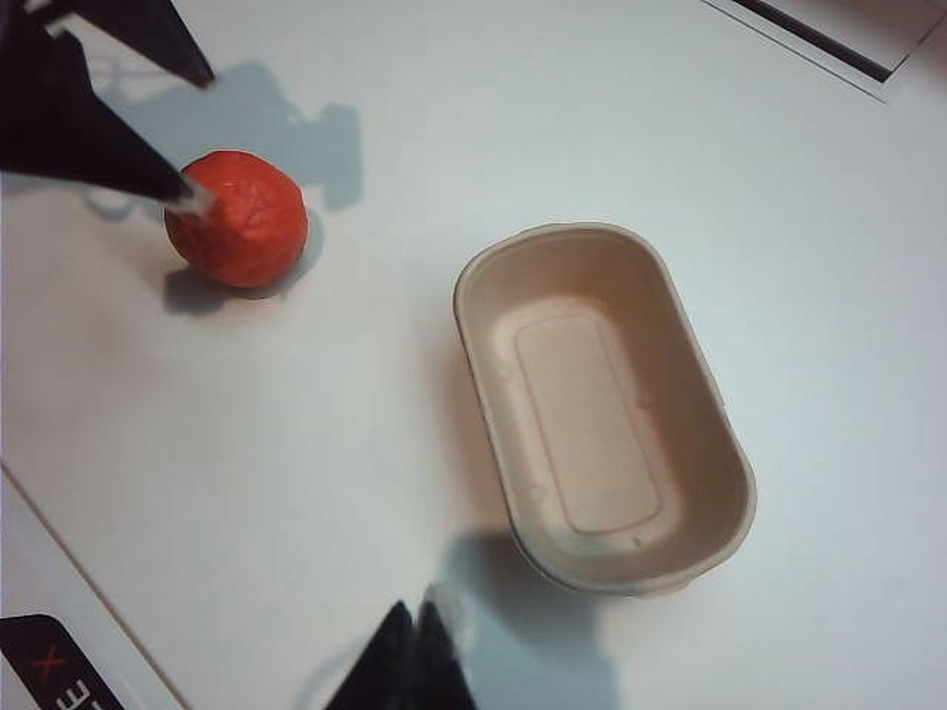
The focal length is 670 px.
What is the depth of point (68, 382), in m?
0.387
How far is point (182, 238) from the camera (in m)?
0.362
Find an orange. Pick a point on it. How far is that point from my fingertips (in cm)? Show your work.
Where the fingertips would meet: pixel (419, 614), depth ≈ 9.6 cm
Orange: pixel (238, 218), depth ≈ 35.2 cm
Ahead = object depth - fingertip depth = 35.2 - 9.6 = 25.6 cm
Right of the fingertips ≈ -11.8 cm
Down from the fingertips ≈ -10.7 cm
Distance = √(ahead² + right² + down²) = √(25.6² + (-11.8)² + (-10.7)²) = 30.2 cm
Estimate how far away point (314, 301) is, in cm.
40.7
